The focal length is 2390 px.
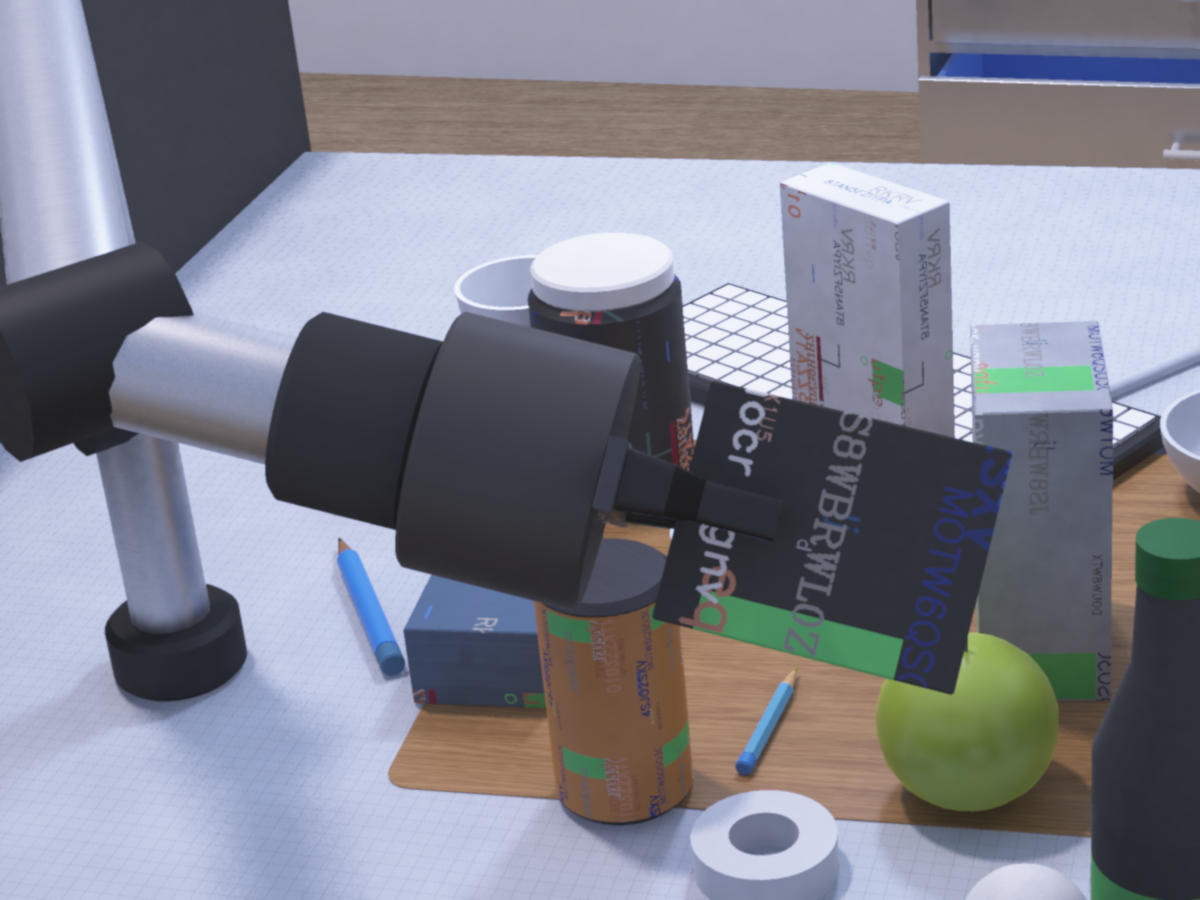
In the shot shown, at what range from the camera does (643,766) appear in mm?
1104

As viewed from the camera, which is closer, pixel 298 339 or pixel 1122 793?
pixel 298 339

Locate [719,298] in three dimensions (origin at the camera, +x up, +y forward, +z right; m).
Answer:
(0.102, 1.604, 0.080)

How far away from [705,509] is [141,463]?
0.556 m

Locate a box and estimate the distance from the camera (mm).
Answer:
(1049,498), 1127 mm

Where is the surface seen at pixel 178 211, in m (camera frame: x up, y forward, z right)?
(0.177, 1.775, -0.313)

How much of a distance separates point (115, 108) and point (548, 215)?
1.102 feet

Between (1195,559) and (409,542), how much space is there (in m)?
0.295

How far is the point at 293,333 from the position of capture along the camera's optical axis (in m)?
1.660

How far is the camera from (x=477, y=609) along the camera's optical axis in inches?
47.99

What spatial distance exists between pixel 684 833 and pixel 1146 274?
26.54 inches

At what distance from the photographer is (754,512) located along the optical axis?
713 mm

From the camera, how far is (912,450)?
725 mm

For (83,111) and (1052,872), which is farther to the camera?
(1052,872)

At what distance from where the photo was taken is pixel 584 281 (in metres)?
1.332

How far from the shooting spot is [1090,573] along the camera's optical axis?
1.143m

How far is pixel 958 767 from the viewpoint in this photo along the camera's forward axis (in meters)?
1.067

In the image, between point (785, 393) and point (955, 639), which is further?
point (785, 393)
